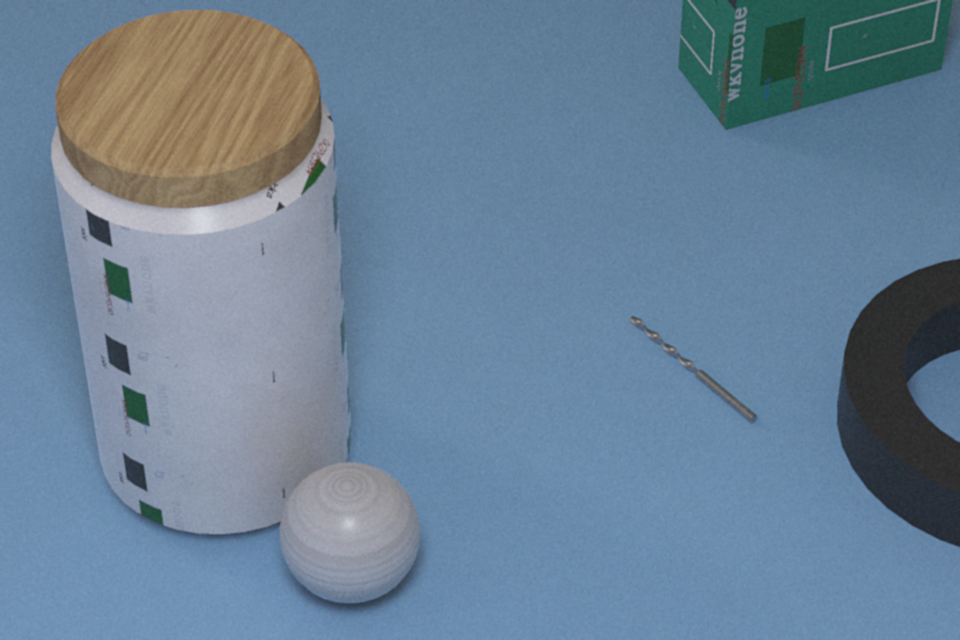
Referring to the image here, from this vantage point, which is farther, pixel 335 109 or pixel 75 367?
pixel 335 109

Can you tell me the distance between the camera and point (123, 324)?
71.9cm

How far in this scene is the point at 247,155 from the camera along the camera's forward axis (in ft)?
2.232

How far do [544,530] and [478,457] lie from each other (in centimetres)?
3.8

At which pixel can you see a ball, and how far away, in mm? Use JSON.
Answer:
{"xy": [349, 532], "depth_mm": 733}

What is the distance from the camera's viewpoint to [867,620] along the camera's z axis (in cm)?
75.7

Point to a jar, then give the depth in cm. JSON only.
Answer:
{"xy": [205, 265], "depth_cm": 69.6}

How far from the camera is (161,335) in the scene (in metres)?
0.716

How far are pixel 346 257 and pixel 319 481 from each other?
0.149 meters

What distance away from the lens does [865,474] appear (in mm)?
794

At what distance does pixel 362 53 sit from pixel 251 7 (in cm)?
5.4

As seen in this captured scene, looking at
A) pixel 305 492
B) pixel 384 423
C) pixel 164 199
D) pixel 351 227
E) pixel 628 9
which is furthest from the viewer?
pixel 628 9

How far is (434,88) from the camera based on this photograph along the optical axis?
37.13 inches

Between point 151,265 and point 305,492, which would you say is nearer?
point 151,265

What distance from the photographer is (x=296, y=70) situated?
707mm

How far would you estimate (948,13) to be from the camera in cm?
93.0

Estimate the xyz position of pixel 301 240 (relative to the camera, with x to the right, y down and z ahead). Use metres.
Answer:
(-0.051, -0.023, 0.709)

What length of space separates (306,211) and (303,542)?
0.103 metres

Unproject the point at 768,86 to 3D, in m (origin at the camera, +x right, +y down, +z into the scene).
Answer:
(0.107, -0.087, 0.917)
